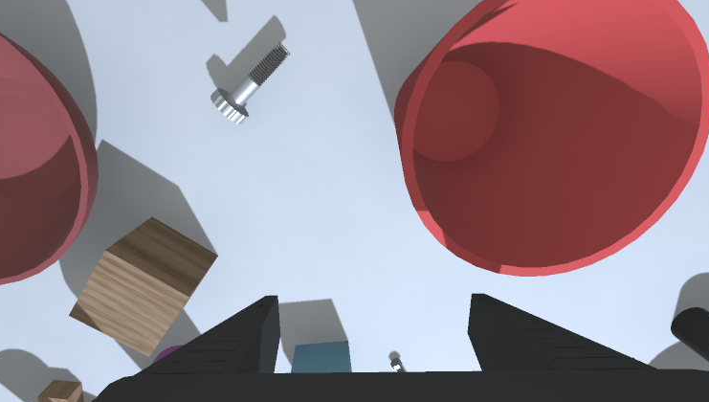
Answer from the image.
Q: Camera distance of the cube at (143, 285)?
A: approx. 16.4 centimeters
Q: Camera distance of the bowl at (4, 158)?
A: approx. 18.1 centimeters
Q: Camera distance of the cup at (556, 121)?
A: approx. 14.5 centimeters
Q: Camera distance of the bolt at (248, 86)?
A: approx. 16.6 centimeters
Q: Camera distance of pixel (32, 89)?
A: approx. 17.0 centimeters
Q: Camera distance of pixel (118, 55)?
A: approx. 17.1 centimeters
